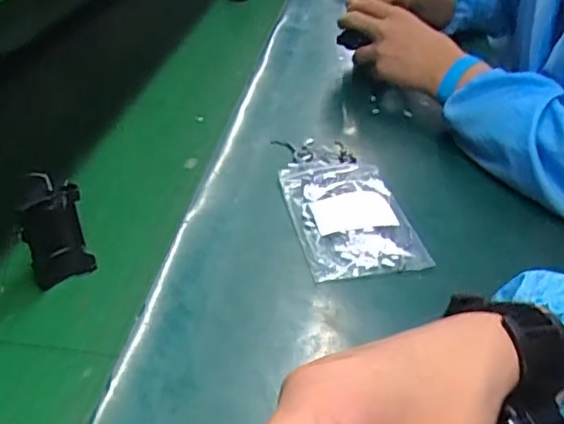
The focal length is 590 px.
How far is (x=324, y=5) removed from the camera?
0.899 metres

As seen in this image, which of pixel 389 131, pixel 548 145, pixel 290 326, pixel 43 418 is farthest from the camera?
pixel 389 131

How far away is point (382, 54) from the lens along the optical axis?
25.86 inches

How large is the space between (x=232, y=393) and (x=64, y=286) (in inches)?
6.44

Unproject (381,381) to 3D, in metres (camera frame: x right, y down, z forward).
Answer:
(0.040, 0.068, 0.238)

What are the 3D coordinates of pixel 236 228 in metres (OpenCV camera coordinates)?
(-0.038, 0.014, 0.491)

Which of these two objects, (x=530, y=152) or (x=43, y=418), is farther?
(x=530, y=152)

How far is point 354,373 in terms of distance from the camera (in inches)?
9.45

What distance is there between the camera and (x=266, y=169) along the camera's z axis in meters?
0.574

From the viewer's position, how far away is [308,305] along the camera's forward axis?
1.413 feet

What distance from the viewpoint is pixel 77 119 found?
4.222ft

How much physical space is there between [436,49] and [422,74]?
33mm

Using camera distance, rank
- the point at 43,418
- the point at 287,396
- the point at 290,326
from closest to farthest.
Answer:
the point at 287,396
the point at 43,418
the point at 290,326

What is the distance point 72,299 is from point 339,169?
264mm

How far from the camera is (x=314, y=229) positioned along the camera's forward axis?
49.2 cm

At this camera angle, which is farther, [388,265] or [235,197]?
[235,197]

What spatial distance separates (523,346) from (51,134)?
1.246 meters

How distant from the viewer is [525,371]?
26.3 cm

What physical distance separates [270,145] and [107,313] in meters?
0.262

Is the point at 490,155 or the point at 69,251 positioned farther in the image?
the point at 490,155

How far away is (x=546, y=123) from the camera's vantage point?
532 millimetres

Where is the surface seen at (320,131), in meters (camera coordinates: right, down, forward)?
(0.041, -0.087, 0.638)

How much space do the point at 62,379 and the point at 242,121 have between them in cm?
31.7
